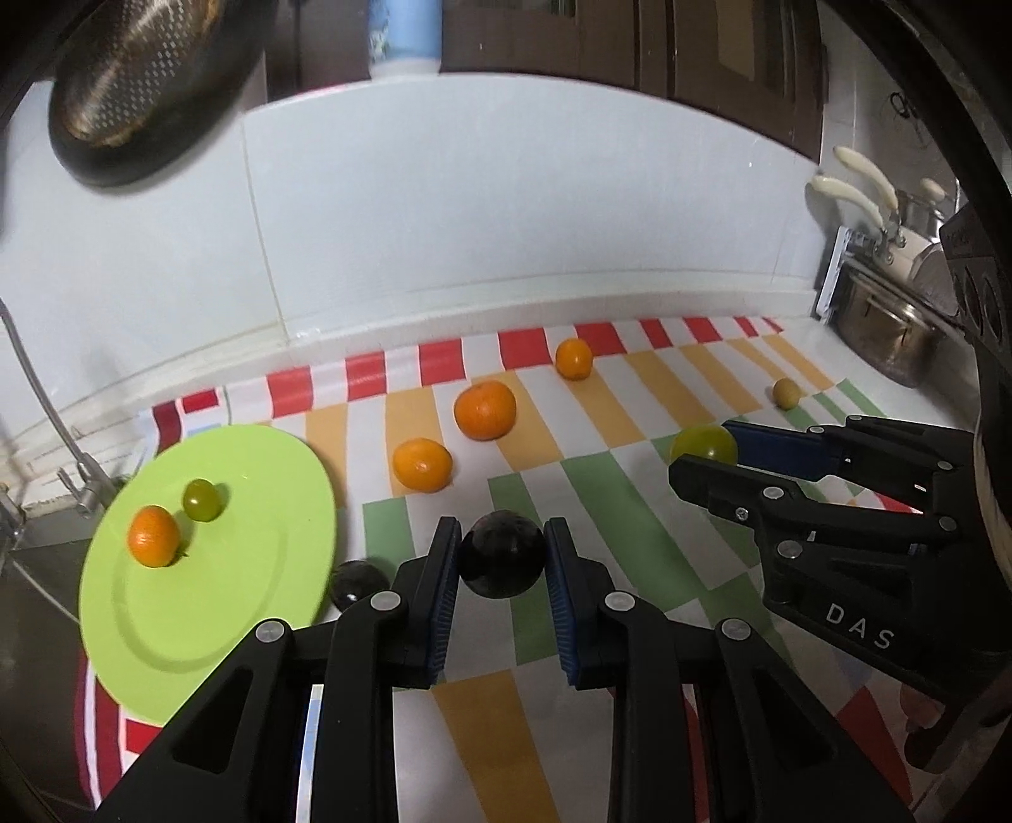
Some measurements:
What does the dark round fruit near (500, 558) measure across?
That'd be about 0.026 m.
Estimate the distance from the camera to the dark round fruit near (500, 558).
About 0.107 m from the camera.
